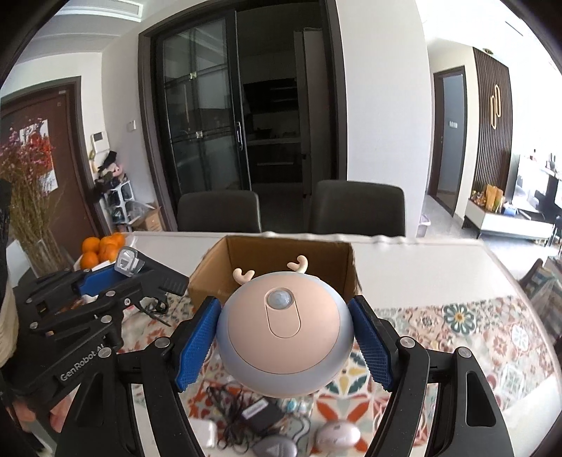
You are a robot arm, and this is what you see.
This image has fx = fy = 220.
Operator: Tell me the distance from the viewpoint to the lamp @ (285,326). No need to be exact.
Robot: 0.09 m
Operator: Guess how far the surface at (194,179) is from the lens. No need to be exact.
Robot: 1.67 m
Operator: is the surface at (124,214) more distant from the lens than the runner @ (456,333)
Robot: yes
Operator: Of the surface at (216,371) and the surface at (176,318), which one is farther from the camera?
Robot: the surface at (176,318)
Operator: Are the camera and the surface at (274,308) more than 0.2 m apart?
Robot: no
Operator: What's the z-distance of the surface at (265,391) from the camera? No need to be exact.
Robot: 0.08 m
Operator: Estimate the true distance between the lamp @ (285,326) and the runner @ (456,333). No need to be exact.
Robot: 0.44 m
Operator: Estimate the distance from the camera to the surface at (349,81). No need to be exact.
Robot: 1.01 m
